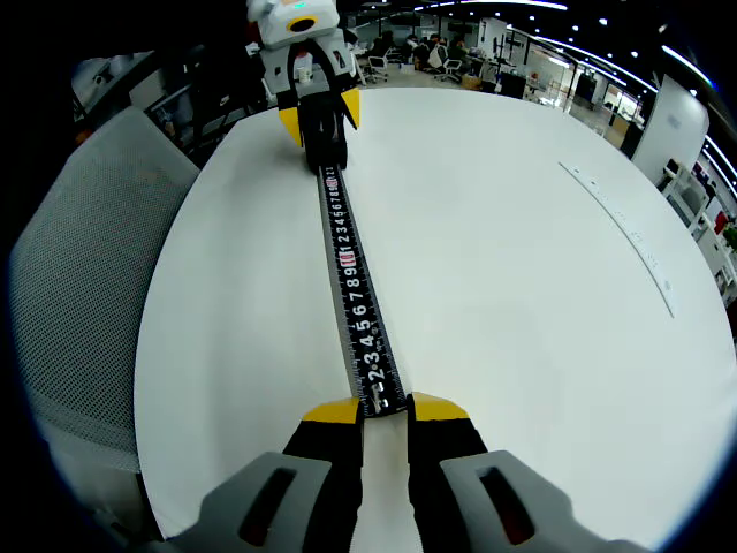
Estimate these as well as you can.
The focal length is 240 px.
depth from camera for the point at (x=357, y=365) Roughly 123mm.
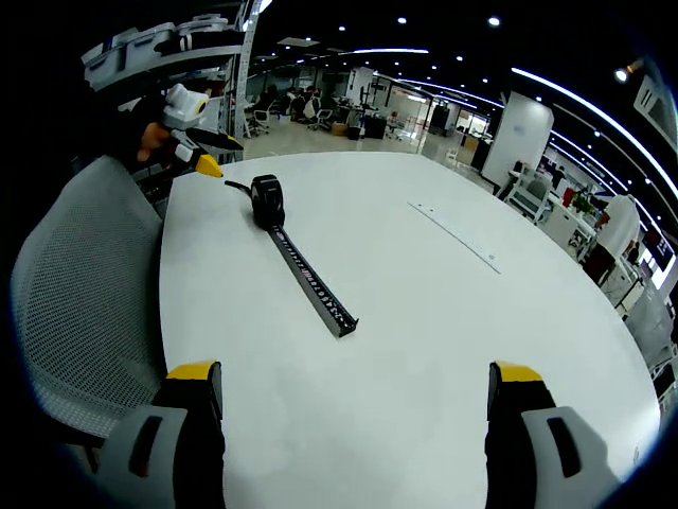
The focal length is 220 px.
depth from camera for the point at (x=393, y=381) Roughly 228mm.
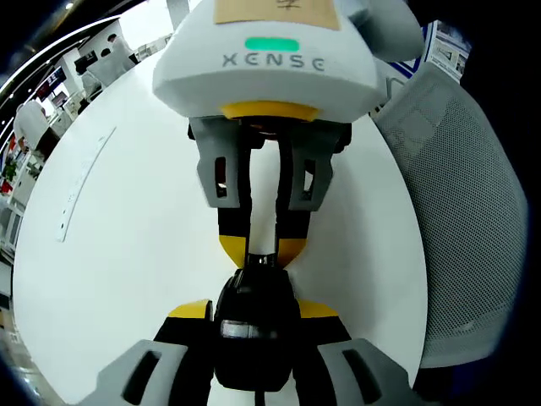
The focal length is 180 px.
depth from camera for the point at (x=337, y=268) Roughly 159mm.
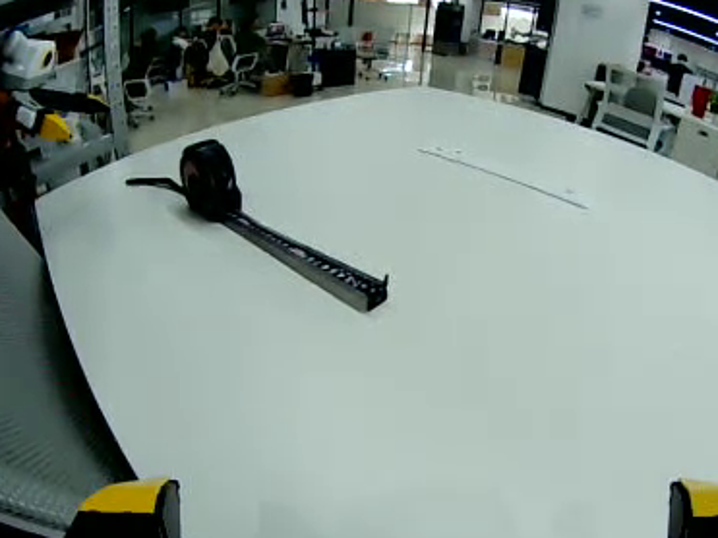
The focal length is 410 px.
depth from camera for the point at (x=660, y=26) Roughly 4280mm.
